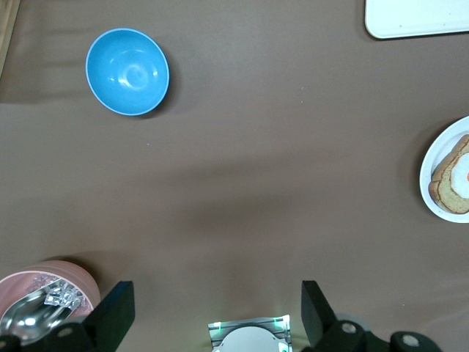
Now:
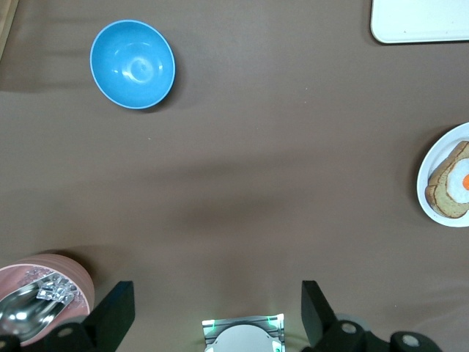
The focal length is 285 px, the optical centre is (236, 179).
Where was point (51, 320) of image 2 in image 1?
[57, 324]
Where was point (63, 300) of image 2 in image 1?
[70, 305]
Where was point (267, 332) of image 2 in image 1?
[273, 334]
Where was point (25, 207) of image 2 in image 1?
[30, 216]
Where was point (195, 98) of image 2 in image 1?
[191, 102]
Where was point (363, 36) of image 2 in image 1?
[358, 32]
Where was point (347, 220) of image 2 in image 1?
[350, 219]
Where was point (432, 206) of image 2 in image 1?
[437, 202]
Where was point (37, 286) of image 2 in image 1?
[44, 292]
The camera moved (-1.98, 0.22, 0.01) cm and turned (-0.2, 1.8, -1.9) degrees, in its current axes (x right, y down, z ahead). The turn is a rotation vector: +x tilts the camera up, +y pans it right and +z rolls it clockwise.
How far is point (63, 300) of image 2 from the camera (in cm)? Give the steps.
Match in image 1: (70, 305)
Lens distortion: small
Without the rotation = (70, 305) rotated by (0.2, -1.8, 1.9) degrees = (54, 300)
Shift in x = 54 - 63 = -9 px, too small to triangulate
Estimated depth ≈ 59.4 cm
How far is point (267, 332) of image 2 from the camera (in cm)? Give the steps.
Match in image 1: (273, 334)
Lens distortion: small
Without the rotation = (273, 334) rotated by (0.2, -1.8, 1.9) degrees = (259, 333)
Shift in x = 259 - 267 = -8 px, too small to triangulate
Estimated depth ≈ 68.7 cm
